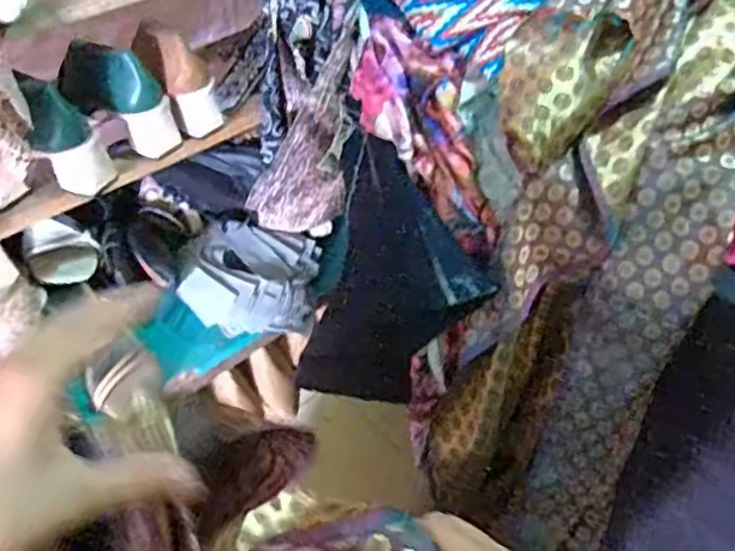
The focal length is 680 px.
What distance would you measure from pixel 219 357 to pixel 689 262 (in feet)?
1.86

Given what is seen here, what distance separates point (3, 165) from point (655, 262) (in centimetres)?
62.4

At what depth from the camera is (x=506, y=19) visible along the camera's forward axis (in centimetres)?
62.8

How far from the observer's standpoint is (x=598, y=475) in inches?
32.38

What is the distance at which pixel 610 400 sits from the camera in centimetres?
71.9

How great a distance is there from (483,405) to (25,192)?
0.56m

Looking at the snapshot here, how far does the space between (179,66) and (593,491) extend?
69.3cm

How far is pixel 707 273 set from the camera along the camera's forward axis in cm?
63.5

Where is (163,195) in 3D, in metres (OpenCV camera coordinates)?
(-0.290, -0.118, 0.948)

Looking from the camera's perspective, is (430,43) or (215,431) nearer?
(215,431)

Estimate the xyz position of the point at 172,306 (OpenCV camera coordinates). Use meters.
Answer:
(-0.267, 0.037, 0.930)

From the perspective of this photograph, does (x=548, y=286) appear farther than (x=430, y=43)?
Yes

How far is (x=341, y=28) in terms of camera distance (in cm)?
69.2

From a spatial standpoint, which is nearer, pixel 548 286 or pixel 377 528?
pixel 377 528

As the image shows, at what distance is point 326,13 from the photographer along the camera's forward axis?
2.232ft

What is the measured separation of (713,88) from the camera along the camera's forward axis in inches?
25.02

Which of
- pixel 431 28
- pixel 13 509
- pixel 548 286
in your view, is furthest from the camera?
pixel 548 286

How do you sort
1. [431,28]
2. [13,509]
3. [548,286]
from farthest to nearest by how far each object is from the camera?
1. [548,286]
2. [431,28]
3. [13,509]

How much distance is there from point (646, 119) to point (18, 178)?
1.976 feet

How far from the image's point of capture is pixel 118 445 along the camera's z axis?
324mm

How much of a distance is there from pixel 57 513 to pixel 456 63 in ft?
1.73

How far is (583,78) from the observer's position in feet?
1.99

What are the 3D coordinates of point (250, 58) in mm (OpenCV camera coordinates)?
(-168, -313, 927)
